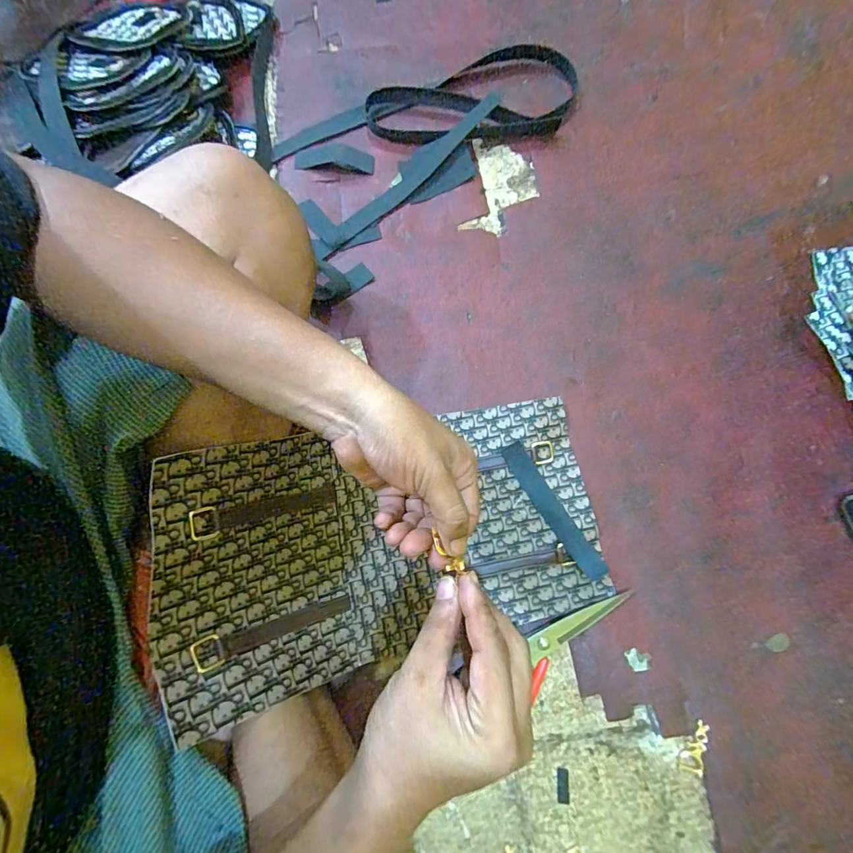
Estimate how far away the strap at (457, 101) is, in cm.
57.2
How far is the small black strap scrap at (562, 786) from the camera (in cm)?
39.3
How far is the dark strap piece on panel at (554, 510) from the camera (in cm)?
43.8
